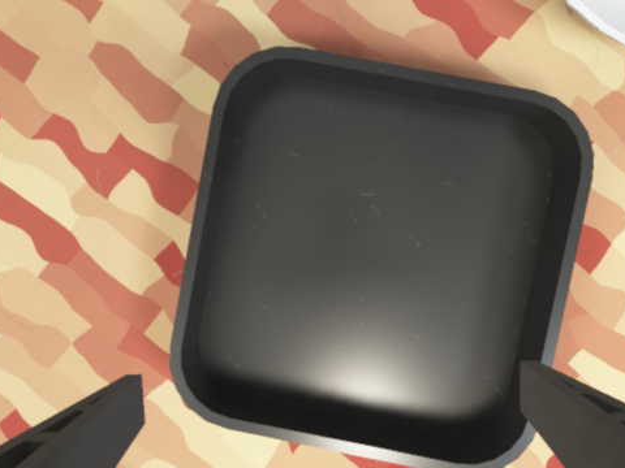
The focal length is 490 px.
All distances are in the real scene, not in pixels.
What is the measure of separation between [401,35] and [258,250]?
124 mm

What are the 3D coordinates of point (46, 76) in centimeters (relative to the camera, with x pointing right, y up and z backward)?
(-13.0, 7.8, -24.5)

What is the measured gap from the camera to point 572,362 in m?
0.235

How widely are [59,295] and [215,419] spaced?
0.339 feet

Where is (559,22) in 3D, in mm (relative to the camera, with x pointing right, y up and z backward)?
(117, 100, -230)

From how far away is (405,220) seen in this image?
9.23 inches

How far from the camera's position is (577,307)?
0.234 metres

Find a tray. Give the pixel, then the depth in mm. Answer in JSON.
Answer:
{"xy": [378, 258], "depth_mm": 236}

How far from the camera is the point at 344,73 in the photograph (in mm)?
215

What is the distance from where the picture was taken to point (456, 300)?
0.770 ft

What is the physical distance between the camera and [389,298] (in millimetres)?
236

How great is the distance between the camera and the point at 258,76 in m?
0.221

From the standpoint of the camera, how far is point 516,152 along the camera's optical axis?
0.230 metres

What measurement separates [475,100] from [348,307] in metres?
0.112

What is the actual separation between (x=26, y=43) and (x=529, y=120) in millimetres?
245
